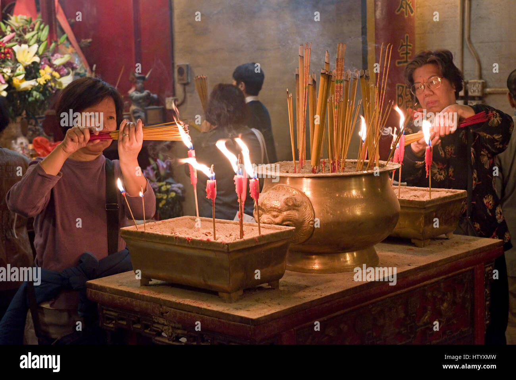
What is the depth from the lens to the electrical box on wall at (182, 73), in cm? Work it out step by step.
Edge pixels: (182, 63), (183, 84)
Real size across the line of sight ≈ 22.1 cm
Size in pixels = √((183 - 182)² + (84 - 63)²) = 21 px
Focal length ≈ 610 px
Depth = focal length × real size / size in pixels = 610 × 22.1 / 21 = 642.0 cm
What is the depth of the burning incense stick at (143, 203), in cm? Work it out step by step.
Edge pixels: (141, 187), (144, 230)
Real size across the line of sight ≈ 13.9 cm
Size in pixels = √((144 - 141)² + (230 - 187)²) = 43 px
Depth = focal length × real size / size in pixels = 610 × 13.9 / 43 = 197.2 cm
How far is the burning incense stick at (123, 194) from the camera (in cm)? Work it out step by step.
Edge pixels: (118, 178), (135, 228)
Real size across the line of sight ≈ 17.2 cm
Size in pixels = √((135 - 118)² + (228 - 178)²) = 53 px
Depth = focal length × real size / size in pixels = 610 × 17.2 / 53 = 198.0 cm
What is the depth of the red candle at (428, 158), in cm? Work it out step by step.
Edge pixels: (429, 140), (428, 177)
Real size across the line of sight ≈ 13.9 cm
Size in pixels = √((429 - 428)² + (177 - 140)²) = 37 px
Depth = focal length × real size / size in pixels = 610 × 13.9 / 37 = 229.2 cm
